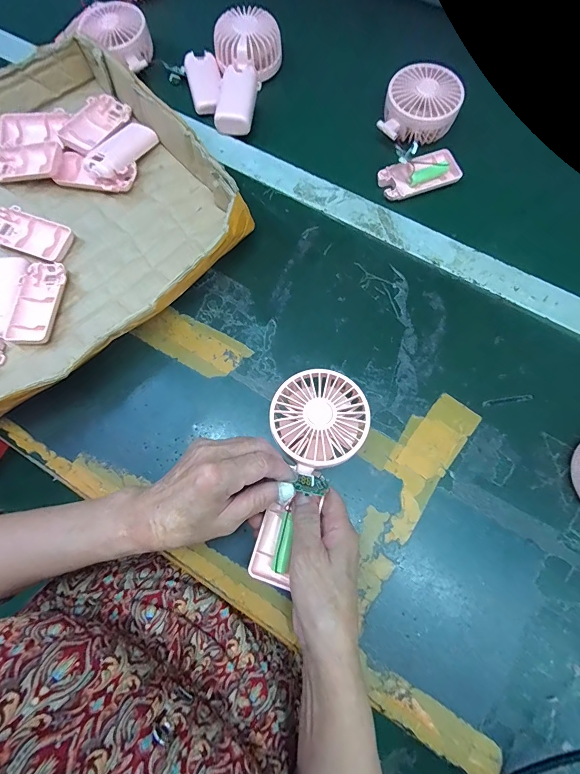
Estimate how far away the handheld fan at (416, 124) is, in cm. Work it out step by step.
Opposite edges: (421, 62), (416, 196)
Physical span ≈ 15.7 cm
Span in the image = √((421 - 416)² + (196 - 62)²) = 134 px
Focal length ≈ 360 px
Depth = focal length × physical span / span in the image = 360 × 15.7 / 134 = 42.2 cm
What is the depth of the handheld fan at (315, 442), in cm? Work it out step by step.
Opposite edges: (349, 378), (250, 576)
Physical span ≈ 18.9 cm
Span in the image = √((349 - 250)² + (576 - 378)²) = 221 px
Depth = focal length × physical span / span in the image = 360 × 18.9 / 221 = 30.8 cm
